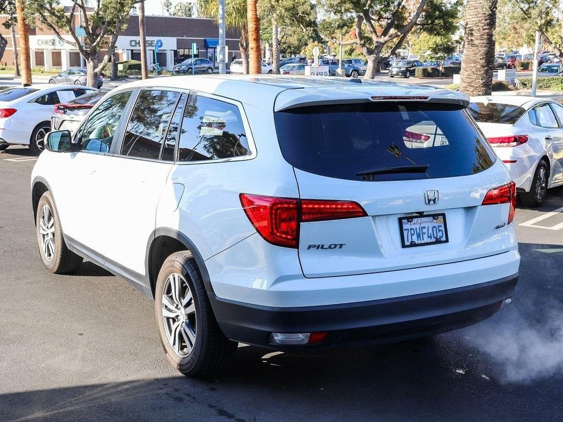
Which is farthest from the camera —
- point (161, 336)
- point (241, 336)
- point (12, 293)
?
point (12, 293)

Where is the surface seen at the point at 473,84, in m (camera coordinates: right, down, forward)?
(4.35, -2.87, 16.25)

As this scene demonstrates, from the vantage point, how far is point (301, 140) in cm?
391

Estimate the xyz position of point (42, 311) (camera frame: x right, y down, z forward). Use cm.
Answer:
(-193, 81, 579)

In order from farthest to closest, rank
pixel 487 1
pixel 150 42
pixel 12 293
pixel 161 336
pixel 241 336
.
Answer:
pixel 150 42
pixel 487 1
pixel 12 293
pixel 161 336
pixel 241 336

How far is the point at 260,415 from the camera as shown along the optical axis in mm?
3998

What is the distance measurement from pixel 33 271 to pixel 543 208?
7.40m

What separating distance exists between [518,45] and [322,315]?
165 feet

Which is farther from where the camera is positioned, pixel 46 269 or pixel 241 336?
pixel 46 269

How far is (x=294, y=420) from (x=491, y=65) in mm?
13916

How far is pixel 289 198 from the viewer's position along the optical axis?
3.71 meters

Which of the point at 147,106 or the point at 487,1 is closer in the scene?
the point at 147,106

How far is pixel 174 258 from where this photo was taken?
440 cm

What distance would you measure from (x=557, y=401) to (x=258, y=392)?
1757 millimetres

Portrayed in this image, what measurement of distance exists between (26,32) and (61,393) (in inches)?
1128

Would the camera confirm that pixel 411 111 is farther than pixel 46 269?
No

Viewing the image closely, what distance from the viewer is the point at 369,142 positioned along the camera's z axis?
13.3 ft

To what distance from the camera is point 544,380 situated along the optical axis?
4523mm

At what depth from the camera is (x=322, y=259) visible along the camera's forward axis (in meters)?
3.77

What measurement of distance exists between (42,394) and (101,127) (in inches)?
91.5

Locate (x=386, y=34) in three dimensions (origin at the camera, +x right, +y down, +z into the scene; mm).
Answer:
(4186, -7042, 28656)

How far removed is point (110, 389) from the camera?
4352mm

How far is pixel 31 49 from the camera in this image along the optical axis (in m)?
77.2
